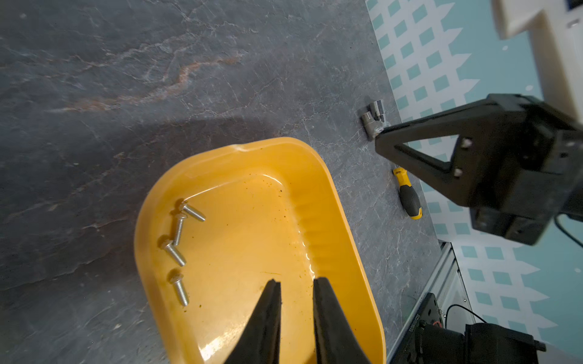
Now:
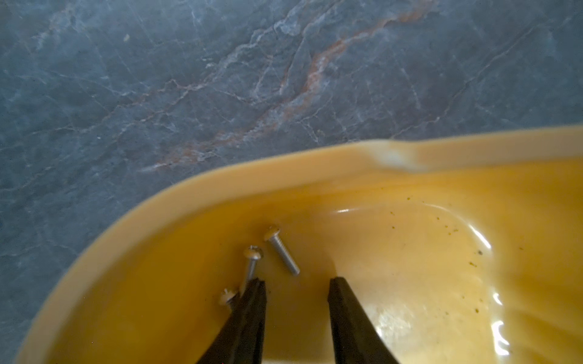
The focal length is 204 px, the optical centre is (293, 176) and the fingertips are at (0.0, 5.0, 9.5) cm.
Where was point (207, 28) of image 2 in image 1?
[105, 32]
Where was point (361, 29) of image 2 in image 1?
[206, 60]
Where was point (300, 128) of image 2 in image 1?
[177, 100]
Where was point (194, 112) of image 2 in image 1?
[99, 79]
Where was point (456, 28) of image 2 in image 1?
[248, 71]
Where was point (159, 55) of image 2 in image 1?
[60, 36]
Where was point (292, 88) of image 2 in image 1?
[170, 79]
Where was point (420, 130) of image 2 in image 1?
[239, 110]
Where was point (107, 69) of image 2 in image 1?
[2, 32]
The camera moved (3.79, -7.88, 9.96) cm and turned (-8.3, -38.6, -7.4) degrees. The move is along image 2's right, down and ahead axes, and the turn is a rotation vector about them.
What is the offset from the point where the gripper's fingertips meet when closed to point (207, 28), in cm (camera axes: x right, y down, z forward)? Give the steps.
Match in image 1: (105, 32)
Lens distortion: small
With the camera's turn undone = (105, 32) rotated by (8.3, 38.6, 7.4) degrees = (287, 18)
Disparity in x = 287 - 207 = 80 px
Pixels from centre = 287 - 293 = -6 px
Depth = (focal length · move right - pixels from centre · move ahead) / disparity = (204 · 3.79 - (-6) · 9.96) / 80 = (773.16 - (-59.76)) / 80 = 832.92 / 80 = 10.4 cm
Right of the camera ≈ -4.4 cm
Down from the camera ≈ -7.1 cm
Offset = (right, down, depth) - fingertips = (-4.4, -7.1, 10.4) - (0.0, 5.0, 9.5) = (-4.4, -12.1, 0.9) cm
Between the fingers? no
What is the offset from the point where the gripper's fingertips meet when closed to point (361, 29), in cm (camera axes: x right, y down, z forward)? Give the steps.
Match in image 1: (206, 60)
Lens distortion: small, but non-square pixels can throw off triangulation
Depth by eye ≈ 10.7 cm
Right of the camera ≈ 3.6 cm
Down from the camera ≈ -7.3 cm
Offset = (right, down, depth) - fingertips = (3.6, -7.3, 10.7) - (0.0, 5.0, 9.5) = (3.6, -12.3, 1.2) cm
Between the fingers? no
